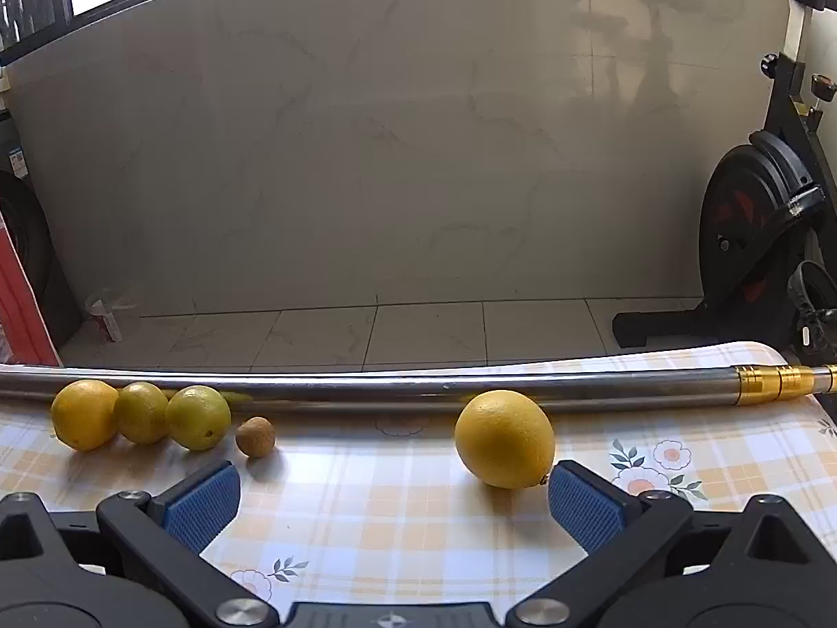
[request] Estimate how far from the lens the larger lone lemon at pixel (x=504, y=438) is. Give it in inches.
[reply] Approximately 10.8 in
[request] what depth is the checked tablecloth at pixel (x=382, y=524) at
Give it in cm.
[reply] Approximately 28.5 cm
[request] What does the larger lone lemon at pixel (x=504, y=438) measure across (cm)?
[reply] Approximately 5.8 cm
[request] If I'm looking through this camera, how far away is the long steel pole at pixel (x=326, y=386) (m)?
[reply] Approximately 0.363 m
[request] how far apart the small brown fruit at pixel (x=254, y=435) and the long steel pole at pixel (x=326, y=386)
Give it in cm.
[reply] Approximately 6.3 cm
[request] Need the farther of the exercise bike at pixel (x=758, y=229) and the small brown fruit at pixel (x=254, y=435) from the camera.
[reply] The exercise bike
